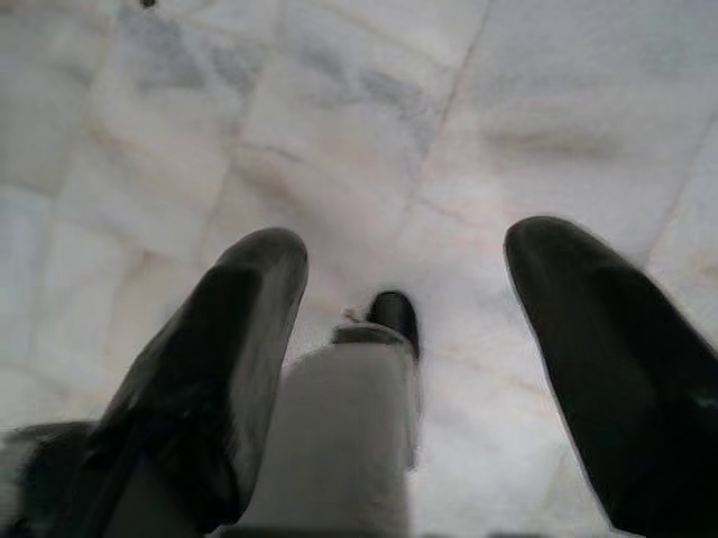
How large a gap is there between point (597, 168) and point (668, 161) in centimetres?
8.6

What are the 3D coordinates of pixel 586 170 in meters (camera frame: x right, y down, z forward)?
(0.298, -0.122, 0.604)

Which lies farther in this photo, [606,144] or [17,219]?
[17,219]

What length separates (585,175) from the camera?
60.4cm

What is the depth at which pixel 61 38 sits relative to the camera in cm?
78.2

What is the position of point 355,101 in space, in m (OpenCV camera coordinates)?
(-0.008, -0.231, 0.650)

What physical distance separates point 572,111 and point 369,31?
300 mm

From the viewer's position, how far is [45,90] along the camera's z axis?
0.800m

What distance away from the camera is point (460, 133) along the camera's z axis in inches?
24.70

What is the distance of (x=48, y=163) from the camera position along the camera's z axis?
790mm

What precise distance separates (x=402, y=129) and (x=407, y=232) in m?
0.145

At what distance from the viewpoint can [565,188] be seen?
0.608 m

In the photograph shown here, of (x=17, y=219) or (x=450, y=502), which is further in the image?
(x=17, y=219)

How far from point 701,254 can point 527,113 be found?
0.941ft

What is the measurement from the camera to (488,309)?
0.625 meters

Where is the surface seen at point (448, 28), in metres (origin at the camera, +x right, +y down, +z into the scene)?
(0.120, -0.324, 0.629)

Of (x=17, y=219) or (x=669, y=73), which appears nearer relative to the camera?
(x=669, y=73)

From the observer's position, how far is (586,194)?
0.604m

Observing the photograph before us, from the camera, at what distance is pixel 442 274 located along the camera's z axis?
634mm

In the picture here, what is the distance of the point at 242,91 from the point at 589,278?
0.692m

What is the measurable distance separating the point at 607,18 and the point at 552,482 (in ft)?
2.040
